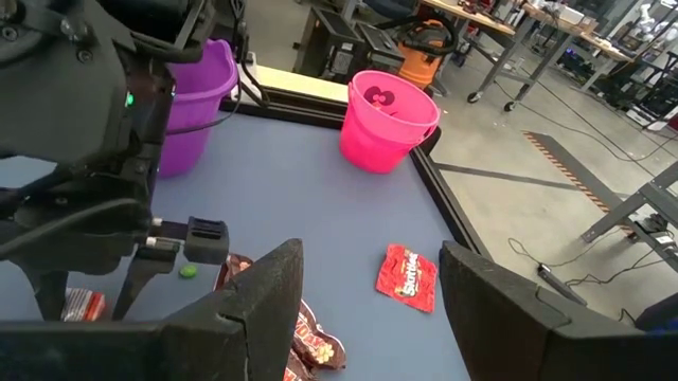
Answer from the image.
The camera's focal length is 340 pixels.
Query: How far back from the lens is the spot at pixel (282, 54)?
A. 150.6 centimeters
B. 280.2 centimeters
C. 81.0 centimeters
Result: B. 280.2 centimeters
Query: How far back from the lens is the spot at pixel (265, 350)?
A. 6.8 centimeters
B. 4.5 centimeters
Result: A. 6.8 centimeters
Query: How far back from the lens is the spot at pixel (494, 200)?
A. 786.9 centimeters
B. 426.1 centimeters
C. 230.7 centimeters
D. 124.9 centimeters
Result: C. 230.7 centimeters
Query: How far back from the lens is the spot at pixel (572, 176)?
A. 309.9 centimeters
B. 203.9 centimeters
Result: A. 309.9 centimeters
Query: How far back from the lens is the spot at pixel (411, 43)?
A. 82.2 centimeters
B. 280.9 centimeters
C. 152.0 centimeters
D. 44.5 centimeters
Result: B. 280.9 centimeters
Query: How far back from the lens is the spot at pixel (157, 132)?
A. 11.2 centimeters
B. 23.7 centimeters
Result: B. 23.7 centimeters
